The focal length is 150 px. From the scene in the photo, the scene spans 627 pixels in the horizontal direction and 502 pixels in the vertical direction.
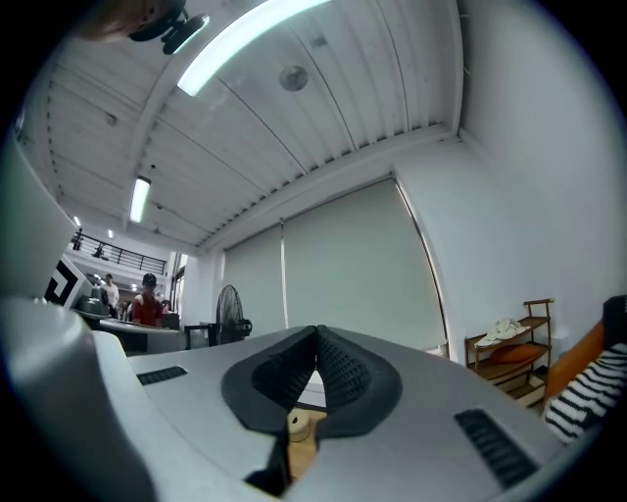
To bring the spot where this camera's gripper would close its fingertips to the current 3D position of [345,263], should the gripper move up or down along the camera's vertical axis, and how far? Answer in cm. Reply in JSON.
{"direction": "down", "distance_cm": 11.8}

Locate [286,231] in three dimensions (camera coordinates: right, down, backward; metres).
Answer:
(-0.518, -0.348, -2.709)

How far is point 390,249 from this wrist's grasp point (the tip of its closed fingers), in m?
1.878

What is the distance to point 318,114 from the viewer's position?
1486 millimetres

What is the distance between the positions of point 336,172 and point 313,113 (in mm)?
876

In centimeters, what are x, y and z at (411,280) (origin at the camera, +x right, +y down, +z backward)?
(111.3, 34.6, -150.4)

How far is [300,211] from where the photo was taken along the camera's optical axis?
8.828 ft

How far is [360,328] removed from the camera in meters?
1.633

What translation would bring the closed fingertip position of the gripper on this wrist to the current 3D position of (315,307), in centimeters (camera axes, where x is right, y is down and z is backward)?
(2.7, 74.4, -190.0)

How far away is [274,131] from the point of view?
5.376 feet

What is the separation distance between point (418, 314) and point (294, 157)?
2673 mm

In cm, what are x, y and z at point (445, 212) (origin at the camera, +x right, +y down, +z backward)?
(144.8, -42.5, -130.4)

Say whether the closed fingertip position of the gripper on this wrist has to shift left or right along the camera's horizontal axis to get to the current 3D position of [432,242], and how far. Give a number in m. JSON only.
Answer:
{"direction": "right", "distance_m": 1.242}

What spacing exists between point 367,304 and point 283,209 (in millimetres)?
2104

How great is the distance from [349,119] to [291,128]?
2.560ft

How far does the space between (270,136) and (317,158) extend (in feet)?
2.566

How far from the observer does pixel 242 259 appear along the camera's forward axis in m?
3.199

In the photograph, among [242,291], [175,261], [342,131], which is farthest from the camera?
[175,261]

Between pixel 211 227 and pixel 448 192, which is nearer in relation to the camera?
pixel 448 192

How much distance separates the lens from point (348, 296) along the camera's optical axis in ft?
6.005

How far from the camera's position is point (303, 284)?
2.216m

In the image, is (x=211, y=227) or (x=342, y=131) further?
(x=211, y=227)

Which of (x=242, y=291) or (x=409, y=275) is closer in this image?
(x=409, y=275)

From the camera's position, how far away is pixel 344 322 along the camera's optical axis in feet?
5.759

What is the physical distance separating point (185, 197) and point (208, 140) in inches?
55.37

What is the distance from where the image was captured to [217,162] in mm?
1853

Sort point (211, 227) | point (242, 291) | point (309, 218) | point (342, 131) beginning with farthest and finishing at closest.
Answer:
point (211, 227) > point (242, 291) > point (309, 218) > point (342, 131)
